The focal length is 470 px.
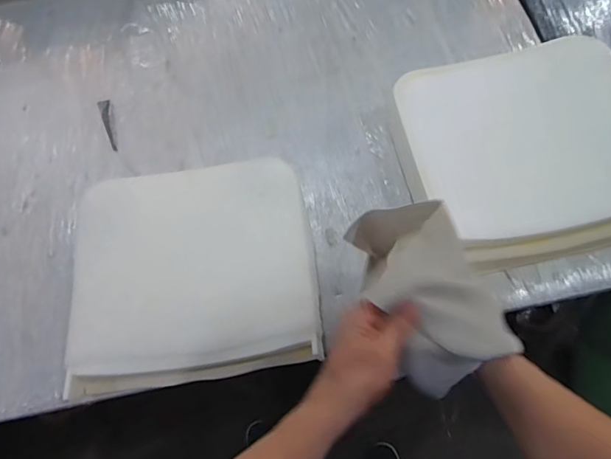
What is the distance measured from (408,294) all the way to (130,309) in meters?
0.585

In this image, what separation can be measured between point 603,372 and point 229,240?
1.025 meters

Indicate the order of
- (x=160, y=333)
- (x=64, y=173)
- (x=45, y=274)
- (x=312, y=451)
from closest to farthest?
(x=312, y=451)
(x=160, y=333)
(x=45, y=274)
(x=64, y=173)

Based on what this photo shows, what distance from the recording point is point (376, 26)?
4.003 feet

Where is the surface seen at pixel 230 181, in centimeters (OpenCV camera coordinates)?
(-15.7, -10.1, 98.8)

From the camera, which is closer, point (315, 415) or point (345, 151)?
point (315, 415)

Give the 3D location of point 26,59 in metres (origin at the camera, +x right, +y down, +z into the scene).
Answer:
(-0.733, -0.447, 1.249)

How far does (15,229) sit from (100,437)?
31.26 inches

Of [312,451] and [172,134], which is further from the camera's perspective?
[172,134]

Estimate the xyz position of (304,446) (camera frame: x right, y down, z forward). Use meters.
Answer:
(-0.001, 0.195, 0.425)

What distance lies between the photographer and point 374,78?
1154mm

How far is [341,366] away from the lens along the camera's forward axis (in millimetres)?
448

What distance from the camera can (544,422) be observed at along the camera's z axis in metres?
0.480

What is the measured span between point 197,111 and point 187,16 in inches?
12.45

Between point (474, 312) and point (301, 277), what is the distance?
0.413m

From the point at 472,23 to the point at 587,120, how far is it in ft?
1.441

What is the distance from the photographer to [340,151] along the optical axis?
1.072 metres

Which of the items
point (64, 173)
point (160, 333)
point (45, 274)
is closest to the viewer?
point (160, 333)

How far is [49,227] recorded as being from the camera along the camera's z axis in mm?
1036

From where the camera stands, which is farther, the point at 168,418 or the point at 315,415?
the point at 168,418

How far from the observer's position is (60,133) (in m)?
1.131

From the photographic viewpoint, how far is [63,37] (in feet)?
4.243

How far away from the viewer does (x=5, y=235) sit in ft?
3.399
